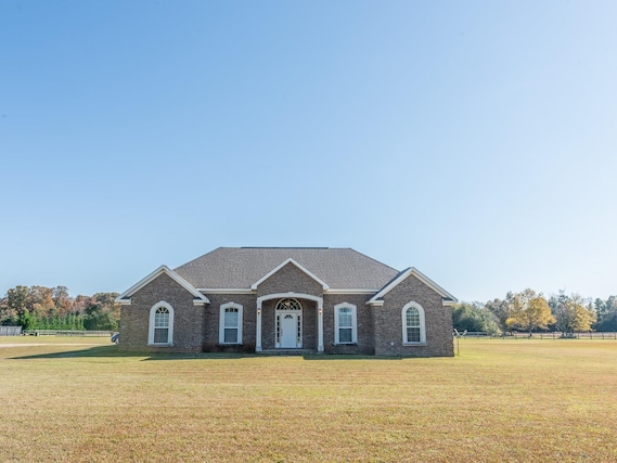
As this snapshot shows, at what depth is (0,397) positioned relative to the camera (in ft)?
34.2

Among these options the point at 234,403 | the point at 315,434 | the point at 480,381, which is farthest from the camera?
the point at 480,381

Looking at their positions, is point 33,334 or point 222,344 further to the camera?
point 33,334

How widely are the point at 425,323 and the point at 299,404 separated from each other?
17591mm

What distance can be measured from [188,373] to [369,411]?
7.92 meters

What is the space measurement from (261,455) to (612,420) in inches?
276

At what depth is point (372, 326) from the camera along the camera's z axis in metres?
26.7

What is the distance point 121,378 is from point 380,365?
1016 cm

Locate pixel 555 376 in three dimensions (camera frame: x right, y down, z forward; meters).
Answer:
(8.28, 4.89, 15.81)

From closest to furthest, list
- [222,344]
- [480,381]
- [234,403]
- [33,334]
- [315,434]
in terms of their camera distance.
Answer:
1. [315,434]
2. [234,403]
3. [480,381]
4. [222,344]
5. [33,334]

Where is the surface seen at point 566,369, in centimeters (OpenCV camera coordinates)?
(1014, 544, 1856)

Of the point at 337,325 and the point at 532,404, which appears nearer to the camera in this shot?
the point at 532,404

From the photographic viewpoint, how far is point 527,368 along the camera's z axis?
18.7 metres

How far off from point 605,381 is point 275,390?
417 inches

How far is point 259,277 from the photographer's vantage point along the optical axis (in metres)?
28.3

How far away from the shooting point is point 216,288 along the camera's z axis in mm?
26783

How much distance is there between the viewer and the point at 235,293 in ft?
88.0

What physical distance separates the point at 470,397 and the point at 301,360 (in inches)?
424

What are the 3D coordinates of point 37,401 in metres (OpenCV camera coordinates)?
(-5.92, 3.73, 9.99)

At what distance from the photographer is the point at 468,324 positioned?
79.4 meters

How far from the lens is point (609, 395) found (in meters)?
12.1

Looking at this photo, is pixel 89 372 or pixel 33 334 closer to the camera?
pixel 89 372

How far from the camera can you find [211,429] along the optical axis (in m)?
7.96
